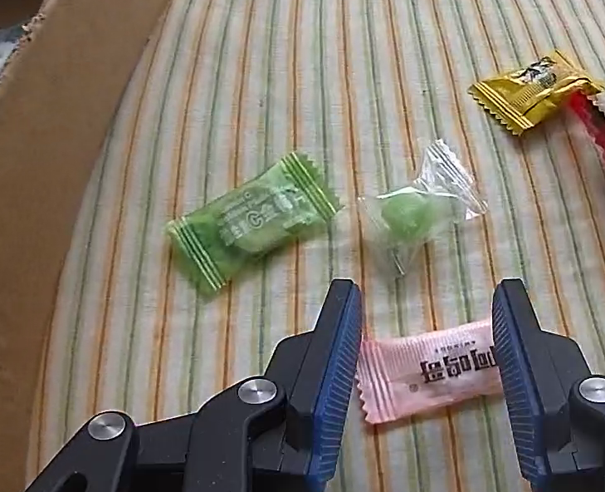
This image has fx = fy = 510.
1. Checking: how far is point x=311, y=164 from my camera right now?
approx. 148 millimeters
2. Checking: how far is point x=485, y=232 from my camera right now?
approx. 141 millimeters
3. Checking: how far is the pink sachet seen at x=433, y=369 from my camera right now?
approx. 123 millimeters
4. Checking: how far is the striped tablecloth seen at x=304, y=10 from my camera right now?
approx. 183 millimeters
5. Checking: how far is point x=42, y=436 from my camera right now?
approx. 121 millimeters
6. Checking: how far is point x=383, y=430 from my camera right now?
approx. 119 millimeters
